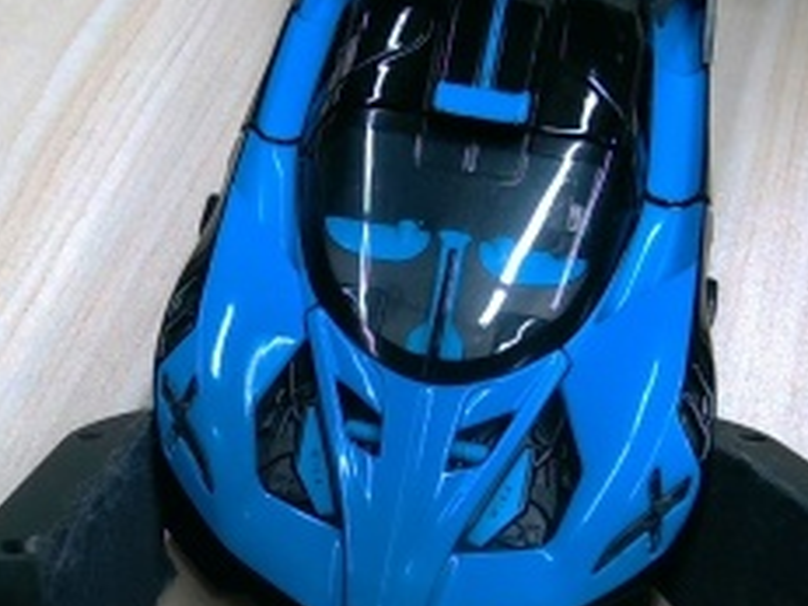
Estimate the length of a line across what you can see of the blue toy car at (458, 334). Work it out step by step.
Real span ≈ 6.0 cm
Edges: (162, 334), (704, 334)
Apparent span = 704 - 162 = 542 px
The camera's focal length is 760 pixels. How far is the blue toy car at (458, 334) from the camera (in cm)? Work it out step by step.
Distance from the camera = focal length · real span / apparent span = 760 · 6.0 / 542 = 8.4 cm
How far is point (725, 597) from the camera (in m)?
0.079
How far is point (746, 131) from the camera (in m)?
0.133
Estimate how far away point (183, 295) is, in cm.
8.6
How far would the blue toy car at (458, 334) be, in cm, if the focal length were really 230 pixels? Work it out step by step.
Distance from the camera = focal length · real span / apparent span = 230 · 6.0 / 542 = 2.5 cm
